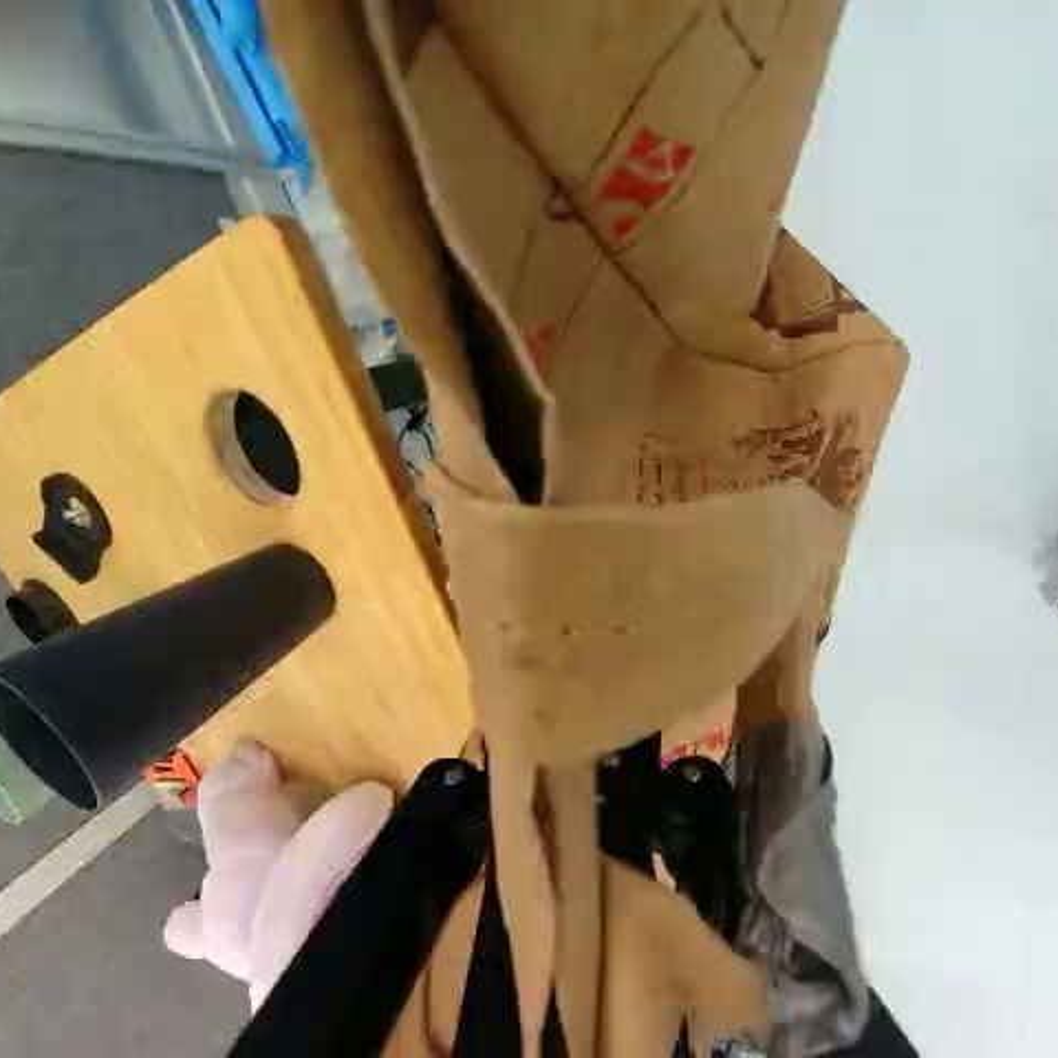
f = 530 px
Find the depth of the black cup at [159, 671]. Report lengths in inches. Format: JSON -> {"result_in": 10.7}
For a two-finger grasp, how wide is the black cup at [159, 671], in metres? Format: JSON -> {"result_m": 0.075}
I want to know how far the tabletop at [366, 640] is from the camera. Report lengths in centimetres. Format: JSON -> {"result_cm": 39.0}
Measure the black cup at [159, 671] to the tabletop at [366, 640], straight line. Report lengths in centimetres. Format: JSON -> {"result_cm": 13.4}
